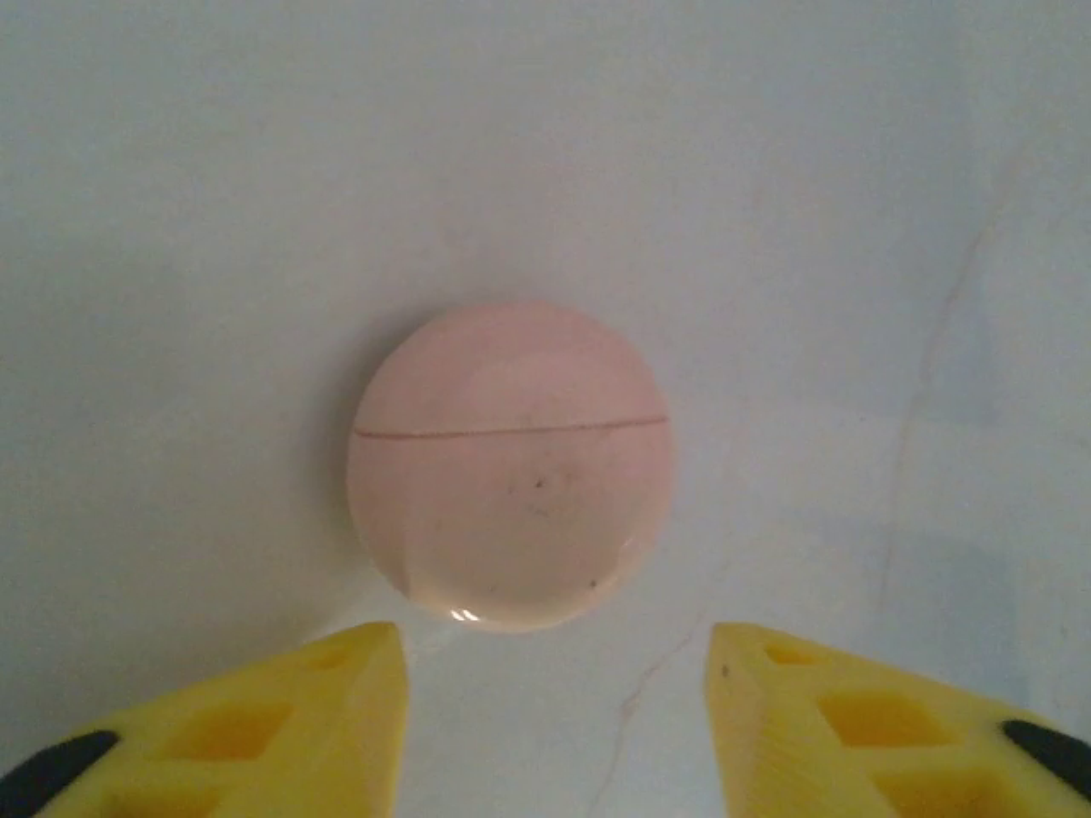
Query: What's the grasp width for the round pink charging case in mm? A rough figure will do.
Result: approx. 48 millimeters
